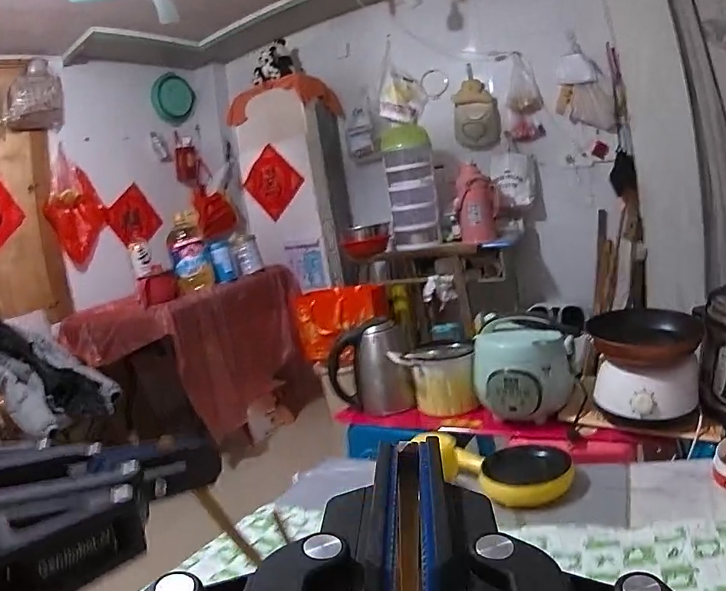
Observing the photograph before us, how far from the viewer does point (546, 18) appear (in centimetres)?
201.8

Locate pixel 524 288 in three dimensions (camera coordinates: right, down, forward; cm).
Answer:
(85.9, -4.5, 242.2)

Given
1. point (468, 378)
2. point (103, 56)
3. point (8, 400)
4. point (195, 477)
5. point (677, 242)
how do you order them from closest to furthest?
point (195, 477), point (468, 378), point (8, 400), point (677, 242), point (103, 56)

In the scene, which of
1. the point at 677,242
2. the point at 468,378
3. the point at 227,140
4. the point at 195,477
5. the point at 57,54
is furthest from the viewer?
the point at 227,140

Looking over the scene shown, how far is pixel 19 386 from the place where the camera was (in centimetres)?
147.4

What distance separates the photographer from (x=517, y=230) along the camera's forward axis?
221.0 centimetres

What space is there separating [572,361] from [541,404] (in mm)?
116

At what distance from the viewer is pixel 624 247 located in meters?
2.05

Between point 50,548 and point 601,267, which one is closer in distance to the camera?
point 50,548

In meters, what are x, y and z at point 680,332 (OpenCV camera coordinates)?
(0.635, 0.063, 0.794)

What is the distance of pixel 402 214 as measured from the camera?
88.61 inches

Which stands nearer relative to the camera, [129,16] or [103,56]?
[129,16]

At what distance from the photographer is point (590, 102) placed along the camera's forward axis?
2.01 m

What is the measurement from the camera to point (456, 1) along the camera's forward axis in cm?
222.6

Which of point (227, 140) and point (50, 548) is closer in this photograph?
point (50, 548)

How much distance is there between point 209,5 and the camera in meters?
2.14

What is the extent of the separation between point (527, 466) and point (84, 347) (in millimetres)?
1929

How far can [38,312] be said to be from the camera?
77.15 inches

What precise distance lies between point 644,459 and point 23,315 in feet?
8.12

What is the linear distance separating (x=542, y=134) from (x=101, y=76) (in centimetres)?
253.3

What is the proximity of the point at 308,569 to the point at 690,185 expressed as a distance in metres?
2.32

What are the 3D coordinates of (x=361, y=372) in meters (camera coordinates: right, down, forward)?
(-0.004, 0.186, 1.143)

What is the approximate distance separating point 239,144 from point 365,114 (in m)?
0.75
